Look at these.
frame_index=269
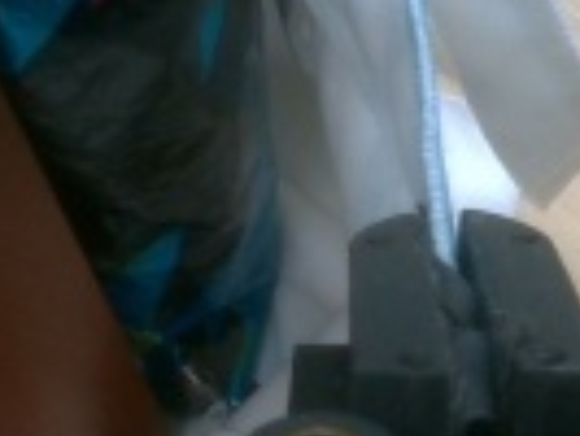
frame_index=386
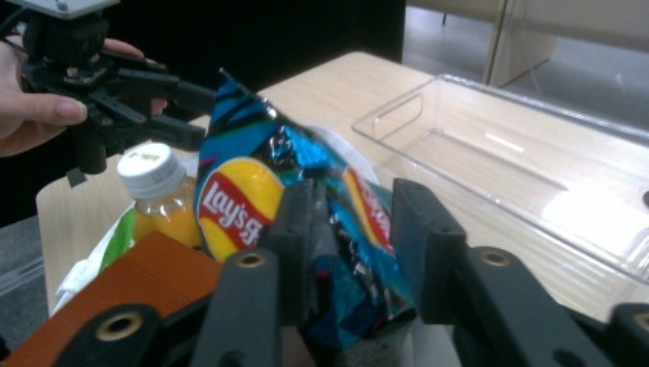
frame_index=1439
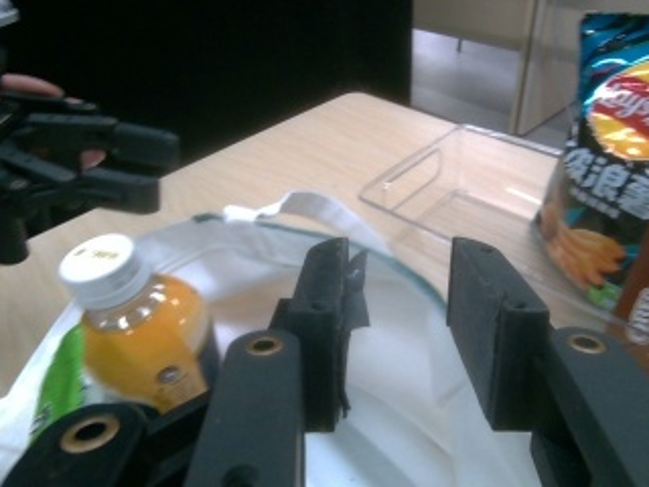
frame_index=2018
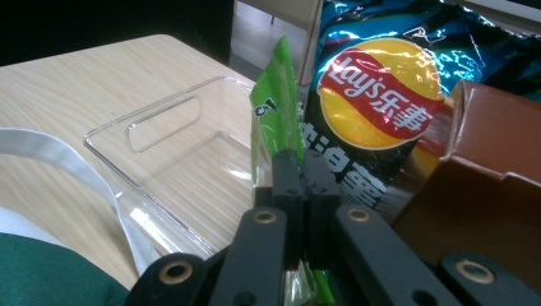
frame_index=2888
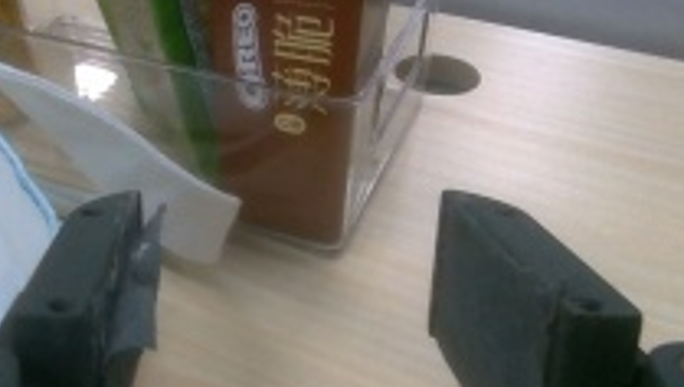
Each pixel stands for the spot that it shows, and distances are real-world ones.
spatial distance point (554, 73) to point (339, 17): 241mm
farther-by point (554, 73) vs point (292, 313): 167mm
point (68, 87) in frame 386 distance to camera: 248mm
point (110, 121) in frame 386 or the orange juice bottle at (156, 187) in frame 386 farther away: point (110, 121) in frame 386
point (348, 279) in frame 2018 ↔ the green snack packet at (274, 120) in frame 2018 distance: 97mm
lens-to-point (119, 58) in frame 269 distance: 148mm
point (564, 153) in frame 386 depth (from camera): 380mm
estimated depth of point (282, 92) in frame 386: 578mm
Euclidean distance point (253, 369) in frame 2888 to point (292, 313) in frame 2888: 31mm
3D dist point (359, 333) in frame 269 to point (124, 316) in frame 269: 115mm
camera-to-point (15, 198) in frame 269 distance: 153mm
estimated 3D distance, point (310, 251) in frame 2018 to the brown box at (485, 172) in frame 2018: 48mm
